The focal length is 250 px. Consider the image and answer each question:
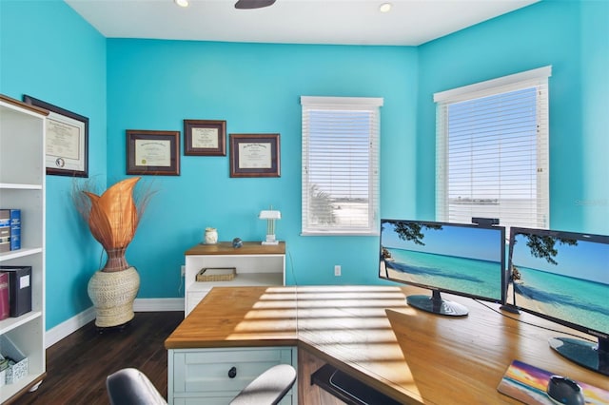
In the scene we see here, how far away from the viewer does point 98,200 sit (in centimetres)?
205

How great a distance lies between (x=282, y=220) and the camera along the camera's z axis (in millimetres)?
2717

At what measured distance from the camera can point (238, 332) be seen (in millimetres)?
967

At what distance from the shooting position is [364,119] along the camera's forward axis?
273 cm

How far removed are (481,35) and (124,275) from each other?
158 inches

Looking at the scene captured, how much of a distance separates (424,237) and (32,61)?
3.05 meters

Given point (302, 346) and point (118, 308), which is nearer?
point (302, 346)

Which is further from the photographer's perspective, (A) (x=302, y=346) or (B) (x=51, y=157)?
(B) (x=51, y=157)

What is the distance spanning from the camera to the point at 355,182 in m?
2.74

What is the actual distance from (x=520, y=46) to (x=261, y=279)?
10.5 feet

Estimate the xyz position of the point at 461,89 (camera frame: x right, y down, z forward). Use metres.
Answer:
(1.56, -1.12, 2.44)

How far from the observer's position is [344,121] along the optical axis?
2723 millimetres

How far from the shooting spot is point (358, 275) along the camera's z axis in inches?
108

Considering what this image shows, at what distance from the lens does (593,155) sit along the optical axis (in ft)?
6.23

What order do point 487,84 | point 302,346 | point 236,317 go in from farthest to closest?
point 487,84, point 236,317, point 302,346

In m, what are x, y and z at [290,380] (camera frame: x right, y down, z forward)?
(-0.04, 0.55, 0.75)

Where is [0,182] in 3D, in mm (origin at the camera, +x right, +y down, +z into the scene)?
(-1895, -128, 1530)

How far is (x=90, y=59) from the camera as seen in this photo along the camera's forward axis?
243 cm

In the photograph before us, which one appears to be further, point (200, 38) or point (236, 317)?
point (200, 38)

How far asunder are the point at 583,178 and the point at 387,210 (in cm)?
153

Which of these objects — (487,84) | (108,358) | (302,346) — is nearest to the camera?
(302,346)

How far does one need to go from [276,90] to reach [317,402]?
275 centimetres

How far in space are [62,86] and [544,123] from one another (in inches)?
164
